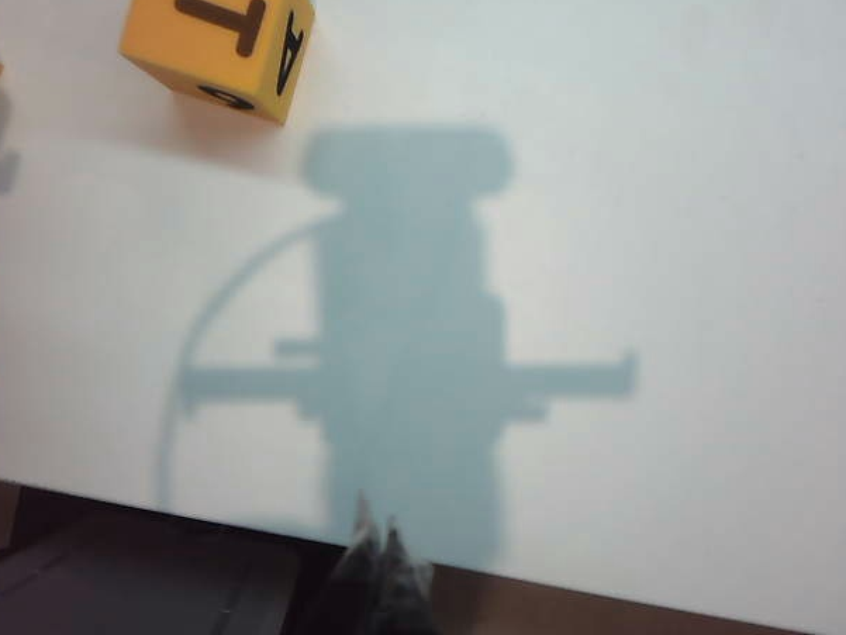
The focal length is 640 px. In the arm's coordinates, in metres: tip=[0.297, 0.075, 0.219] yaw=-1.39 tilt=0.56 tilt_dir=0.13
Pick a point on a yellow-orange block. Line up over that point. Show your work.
Yellow-orange block: pixel (217, 28)
Spot straight below the gripper: (412, 379)
Gap right in the image ≈ -0.071 m
Gap up in the image ≈ 0.131 m
Image right, in the arm's axes = (cos(yaw), sin(yaw)) = (cos(-1.39), sin(-1.39)) = (0.180, -0.984)
Image up, in the arm's axes = (-sin(yaw), cos(yaw)) = (0.984, 0.180)
Move = gap right × image right + gap up × image up = -0.071 × (0.180, -0.984) + 0.131 × (0.984, 0.180) = (0.116, 0.093) m
Goal = tip + move = (0.297, 0.075) + (0.116, 0.093) = (0.413, 0.168) m
Length of the move = √(0.116² + 0.093²) = 0.149 m
Already lined up (within 0.02 m)? 0.149 ≥ 0.02, so no
